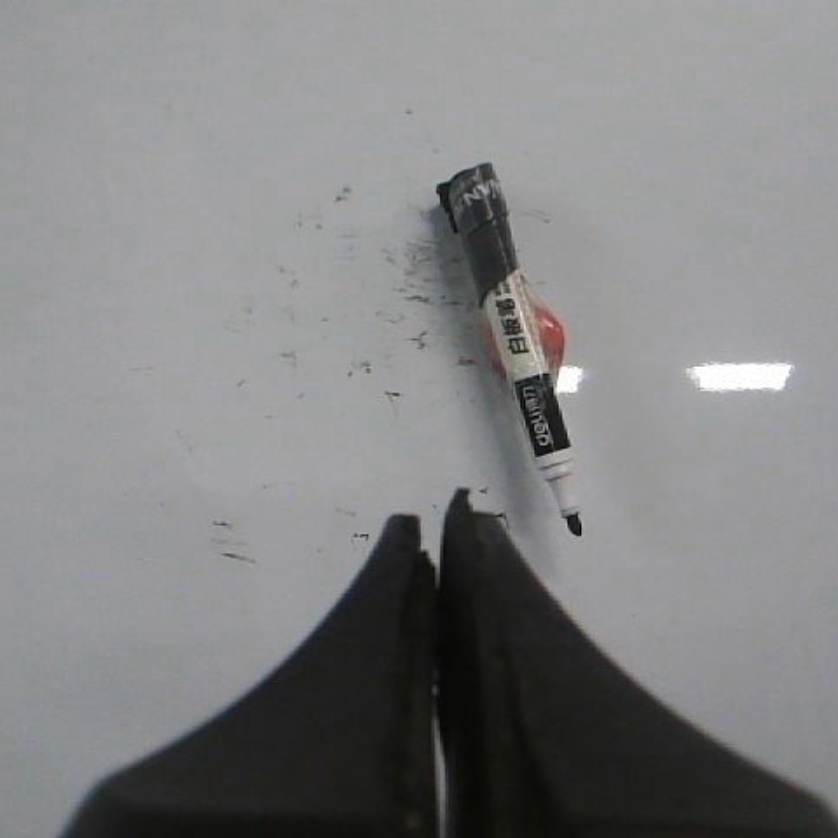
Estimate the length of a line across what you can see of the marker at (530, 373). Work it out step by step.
True size ≈ 13.6 cm
Endpoints: (463, 172), (581, 525)
Size in the image = √((581 − 463)² + (525 − 172)²) = 372 px
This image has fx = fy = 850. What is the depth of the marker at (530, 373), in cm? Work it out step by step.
Depth = focal length × true size ÷ size in the image = 850 × 13.6 ÷ 372 = 31.1 cm
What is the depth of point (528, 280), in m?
0.335
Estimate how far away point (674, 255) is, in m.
0.335
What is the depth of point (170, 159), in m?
0.340
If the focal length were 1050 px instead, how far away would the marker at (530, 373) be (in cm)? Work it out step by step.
Depth = focal length × true size ÷ size in the image = 1050 × 13.6 ÷ 372 = 38.4 cm
